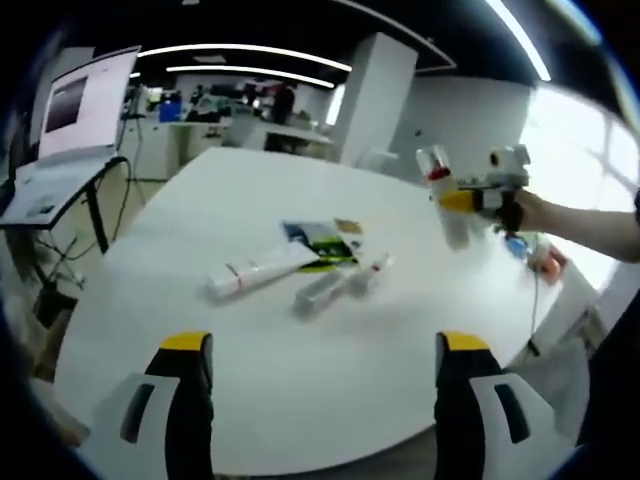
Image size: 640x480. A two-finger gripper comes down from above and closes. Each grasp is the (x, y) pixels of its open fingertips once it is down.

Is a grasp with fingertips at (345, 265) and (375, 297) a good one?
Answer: Yes

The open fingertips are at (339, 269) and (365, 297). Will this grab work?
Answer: Yes

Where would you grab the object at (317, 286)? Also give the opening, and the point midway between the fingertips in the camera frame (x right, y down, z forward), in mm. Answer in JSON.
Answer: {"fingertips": [[331, 269], [349, 297]], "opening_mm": 65, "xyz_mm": [24, 69, 333]}

